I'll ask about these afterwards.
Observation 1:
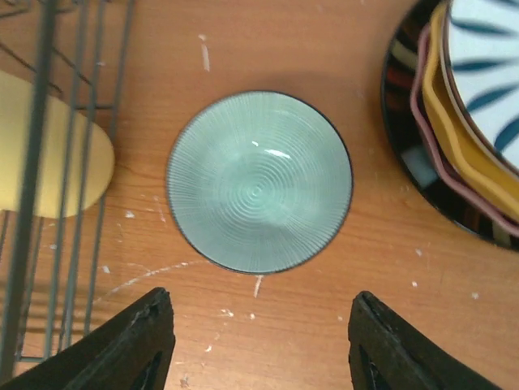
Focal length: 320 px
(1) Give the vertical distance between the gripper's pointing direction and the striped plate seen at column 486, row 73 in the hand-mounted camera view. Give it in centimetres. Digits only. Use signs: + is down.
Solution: -5
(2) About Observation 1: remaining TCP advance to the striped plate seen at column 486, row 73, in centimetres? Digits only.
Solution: 13
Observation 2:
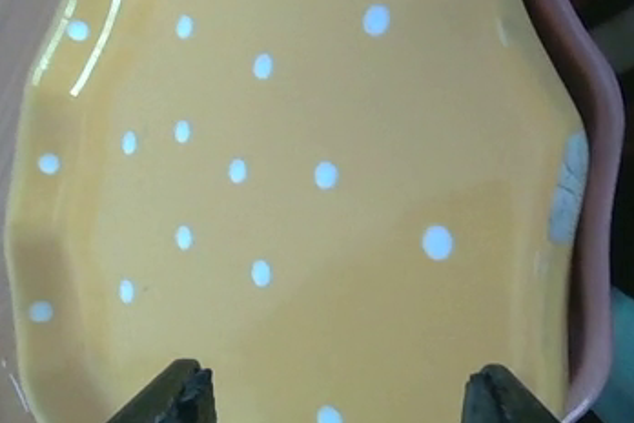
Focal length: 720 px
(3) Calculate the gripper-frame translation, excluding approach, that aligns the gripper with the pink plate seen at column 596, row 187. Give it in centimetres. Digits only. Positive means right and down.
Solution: [4, -1]
